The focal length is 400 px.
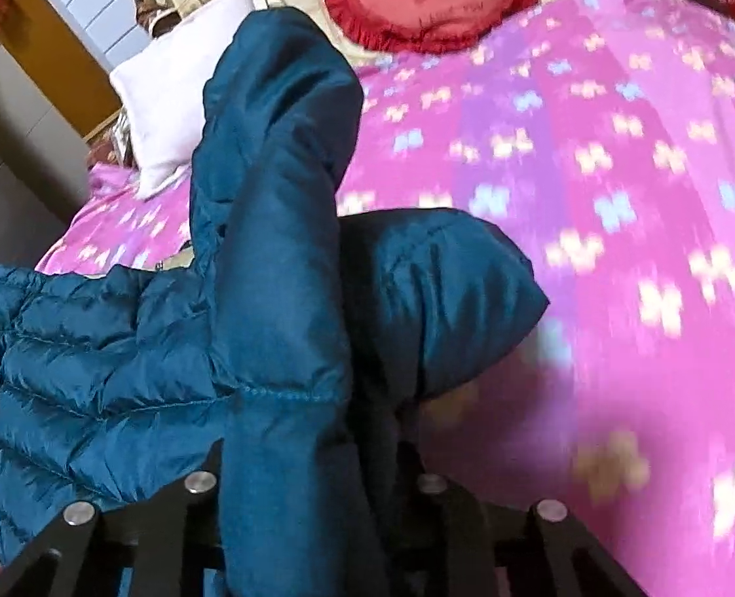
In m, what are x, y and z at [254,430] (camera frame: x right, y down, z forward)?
(-0.023, 0.027, 0.077)

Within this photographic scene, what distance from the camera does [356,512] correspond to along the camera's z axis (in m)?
0.068

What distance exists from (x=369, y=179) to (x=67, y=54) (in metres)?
1.281

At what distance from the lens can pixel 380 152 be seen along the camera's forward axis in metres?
0.444

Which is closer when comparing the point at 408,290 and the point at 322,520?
the point at 322,520

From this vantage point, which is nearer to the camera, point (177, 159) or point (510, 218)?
point (510, 218)

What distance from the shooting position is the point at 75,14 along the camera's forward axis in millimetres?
775

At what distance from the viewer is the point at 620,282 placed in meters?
0.236

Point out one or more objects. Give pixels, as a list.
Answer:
- bedspread (686, 249)

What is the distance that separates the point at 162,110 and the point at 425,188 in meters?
0.605

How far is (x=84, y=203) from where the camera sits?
59.65 inches

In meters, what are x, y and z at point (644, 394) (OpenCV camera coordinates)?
(0.164, 0.054, 0.188)

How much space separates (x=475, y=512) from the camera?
0.232ft

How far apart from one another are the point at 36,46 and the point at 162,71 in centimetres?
81.9

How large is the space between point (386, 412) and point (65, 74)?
154.8 cm

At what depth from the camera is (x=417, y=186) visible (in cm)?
37.8

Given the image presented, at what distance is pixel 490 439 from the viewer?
21.3 centimetres

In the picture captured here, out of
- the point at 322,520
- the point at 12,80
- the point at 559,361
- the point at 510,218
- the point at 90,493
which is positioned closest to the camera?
the point at 322,520
